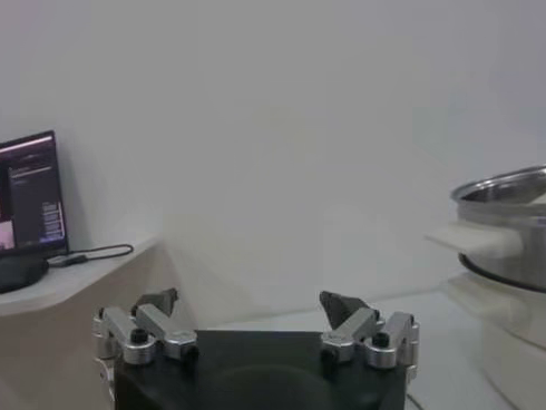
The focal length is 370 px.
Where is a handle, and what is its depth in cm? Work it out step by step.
Pixel: (477, 240)
Endpoints: (432, 232), (522, 247)
Apparent size = √((522 − 432)² + (247 − 232)²) = 91 px
Physical size ≈ 8.2 cm
Distance from the camera = focal length × physical size ÷ apparent size = 370 × 8.2 ÷ 91 = 33.3 cm
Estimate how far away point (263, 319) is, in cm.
72.2
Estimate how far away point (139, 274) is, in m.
0.78
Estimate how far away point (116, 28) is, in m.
0.74
